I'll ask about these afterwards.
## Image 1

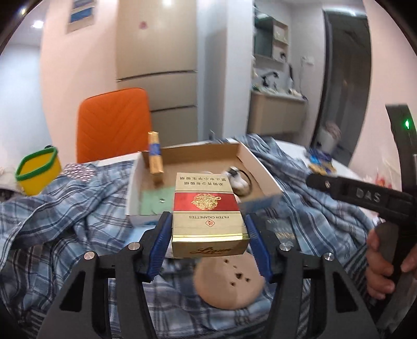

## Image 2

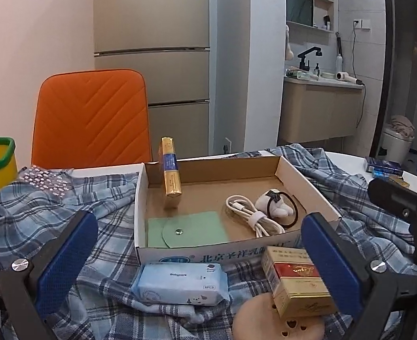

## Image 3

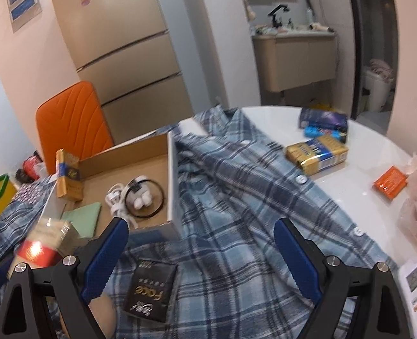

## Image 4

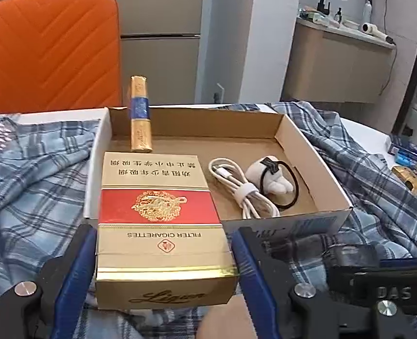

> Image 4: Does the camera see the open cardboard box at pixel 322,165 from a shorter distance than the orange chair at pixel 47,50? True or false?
true
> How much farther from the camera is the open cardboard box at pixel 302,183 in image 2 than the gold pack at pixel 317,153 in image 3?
11.6 cm
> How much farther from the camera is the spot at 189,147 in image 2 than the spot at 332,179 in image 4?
88.6 cm
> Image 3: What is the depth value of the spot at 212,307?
approximately 14.9 cm
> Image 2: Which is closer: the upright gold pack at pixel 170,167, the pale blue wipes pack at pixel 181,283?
the pale blue wipes pack
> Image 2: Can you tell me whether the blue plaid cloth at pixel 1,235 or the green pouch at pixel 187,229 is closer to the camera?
the blue plaid cloth
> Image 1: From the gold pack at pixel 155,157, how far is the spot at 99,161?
approximately 24.5 cm
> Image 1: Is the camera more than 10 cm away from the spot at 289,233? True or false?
true
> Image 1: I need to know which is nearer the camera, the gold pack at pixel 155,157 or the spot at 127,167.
the gold pack at pixel 155,157
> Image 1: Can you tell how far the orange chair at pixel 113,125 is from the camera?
approximately 52.8 cm
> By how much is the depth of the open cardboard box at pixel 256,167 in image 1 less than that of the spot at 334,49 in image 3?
81.4 cm
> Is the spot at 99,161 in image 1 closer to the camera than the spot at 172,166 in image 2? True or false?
false
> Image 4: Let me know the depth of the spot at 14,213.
approximately 23.4 cm
